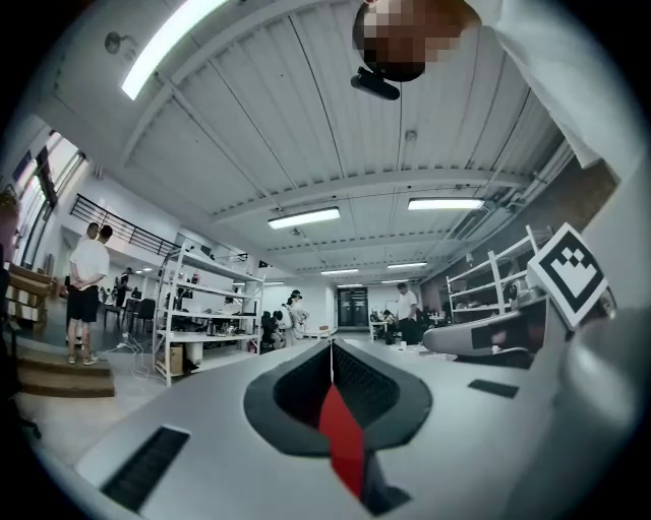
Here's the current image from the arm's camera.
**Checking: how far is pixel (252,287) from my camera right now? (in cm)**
~350.8cm

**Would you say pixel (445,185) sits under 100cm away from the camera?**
no

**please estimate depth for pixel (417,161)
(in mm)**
~1571mm

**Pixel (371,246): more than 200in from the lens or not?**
no

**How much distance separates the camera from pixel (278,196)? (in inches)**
~84.8in

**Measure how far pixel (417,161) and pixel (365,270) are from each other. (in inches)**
~155.7in

